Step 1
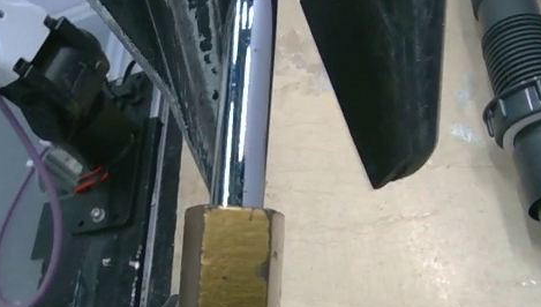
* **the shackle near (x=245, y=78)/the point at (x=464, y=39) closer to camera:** The shackle near (x=245, y=78)
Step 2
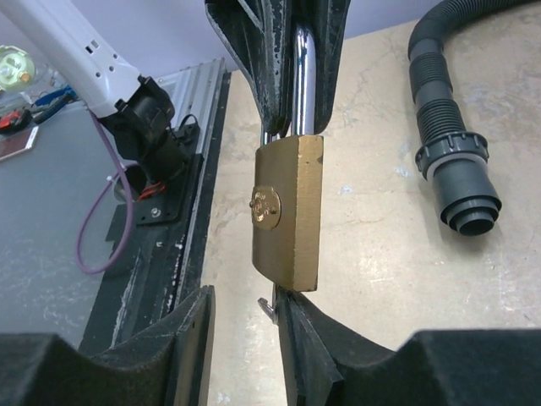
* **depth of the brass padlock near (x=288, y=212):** 12.5 cm
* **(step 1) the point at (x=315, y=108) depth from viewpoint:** 46.8 cm
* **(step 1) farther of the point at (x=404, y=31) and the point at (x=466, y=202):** The point at (x=466, y=202)
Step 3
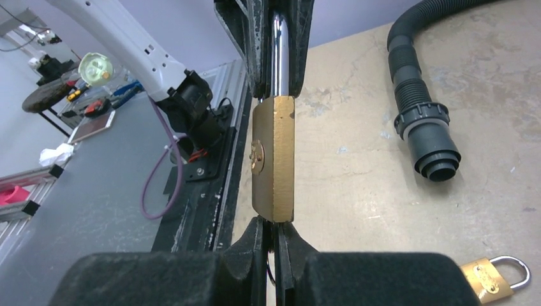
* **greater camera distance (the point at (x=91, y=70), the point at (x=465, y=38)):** The point at (x=91, y=70)
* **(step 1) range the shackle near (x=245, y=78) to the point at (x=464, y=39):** 41.6 cm
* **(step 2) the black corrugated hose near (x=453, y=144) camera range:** 37.0 cm
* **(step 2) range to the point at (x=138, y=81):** 44.8 cm
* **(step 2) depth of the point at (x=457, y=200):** 34.5 cm
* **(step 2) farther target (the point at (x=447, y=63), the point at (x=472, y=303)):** The point at (x=447, y=63)
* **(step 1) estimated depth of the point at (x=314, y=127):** 45.6 cm
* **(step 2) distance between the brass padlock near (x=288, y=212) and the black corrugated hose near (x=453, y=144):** 30.6 cm
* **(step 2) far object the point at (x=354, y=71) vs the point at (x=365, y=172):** The point at (x=354, y=71)
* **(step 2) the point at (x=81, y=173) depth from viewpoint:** 64.0 cm
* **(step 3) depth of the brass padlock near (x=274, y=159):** 11.0 cm
